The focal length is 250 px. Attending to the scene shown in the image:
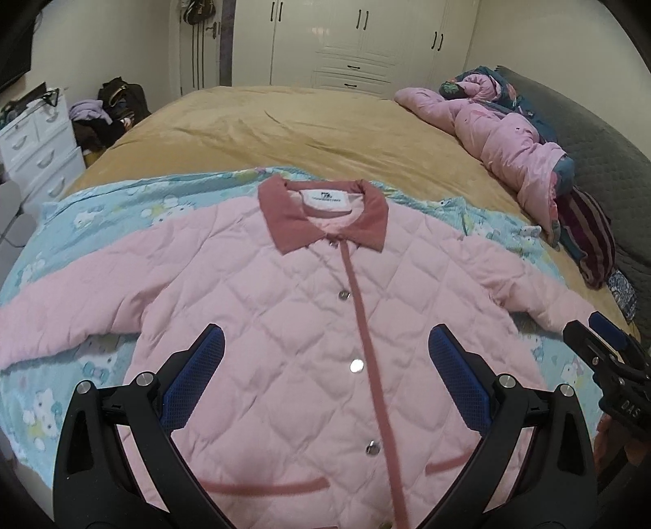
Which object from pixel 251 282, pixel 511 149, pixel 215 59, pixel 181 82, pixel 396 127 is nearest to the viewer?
pixel 251 282

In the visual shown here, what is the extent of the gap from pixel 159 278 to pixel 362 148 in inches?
25.93

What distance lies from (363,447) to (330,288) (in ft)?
0.674

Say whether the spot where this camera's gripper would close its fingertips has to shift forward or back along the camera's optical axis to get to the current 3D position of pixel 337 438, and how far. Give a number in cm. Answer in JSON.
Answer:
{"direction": "forward", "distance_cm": 7.1}

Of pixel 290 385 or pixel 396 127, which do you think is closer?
pixel 290 385

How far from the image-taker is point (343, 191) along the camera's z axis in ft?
1.576

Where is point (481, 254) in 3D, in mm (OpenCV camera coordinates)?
(290, -9, 400)

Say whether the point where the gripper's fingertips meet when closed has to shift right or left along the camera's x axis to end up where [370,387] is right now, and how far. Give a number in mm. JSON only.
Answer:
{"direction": "right", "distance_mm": 50}

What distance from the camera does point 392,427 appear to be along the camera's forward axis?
0.213m

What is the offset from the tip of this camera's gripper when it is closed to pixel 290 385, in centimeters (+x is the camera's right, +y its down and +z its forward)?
(-3.6, 9.7, 10.7)

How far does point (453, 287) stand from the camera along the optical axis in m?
0.357

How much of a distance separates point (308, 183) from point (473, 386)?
46.3 centimetres

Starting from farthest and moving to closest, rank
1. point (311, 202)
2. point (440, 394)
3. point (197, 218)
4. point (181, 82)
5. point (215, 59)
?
point (181, 82), point (215, 59), point (311, 202), point (197, 218), point (440, 394)

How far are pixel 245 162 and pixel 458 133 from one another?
104.8 centimetres

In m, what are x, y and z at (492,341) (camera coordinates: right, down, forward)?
(0.243, 0.119, 0.292)

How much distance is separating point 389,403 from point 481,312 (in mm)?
210

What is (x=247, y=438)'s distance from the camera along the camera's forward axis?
0.612 ft

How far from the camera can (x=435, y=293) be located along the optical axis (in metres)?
0.348

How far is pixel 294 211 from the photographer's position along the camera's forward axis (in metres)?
0.401

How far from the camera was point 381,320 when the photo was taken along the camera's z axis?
12.23 inches

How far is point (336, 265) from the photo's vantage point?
0.362m

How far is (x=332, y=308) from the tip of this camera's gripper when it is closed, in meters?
0.187

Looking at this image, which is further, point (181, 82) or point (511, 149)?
point (181, 82)

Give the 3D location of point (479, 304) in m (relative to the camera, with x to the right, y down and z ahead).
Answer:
(0.241, 0.071, 0.335)

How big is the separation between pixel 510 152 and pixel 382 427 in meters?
0.948

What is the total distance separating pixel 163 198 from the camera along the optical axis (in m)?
0.436

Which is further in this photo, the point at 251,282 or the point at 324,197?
the point at 324,197
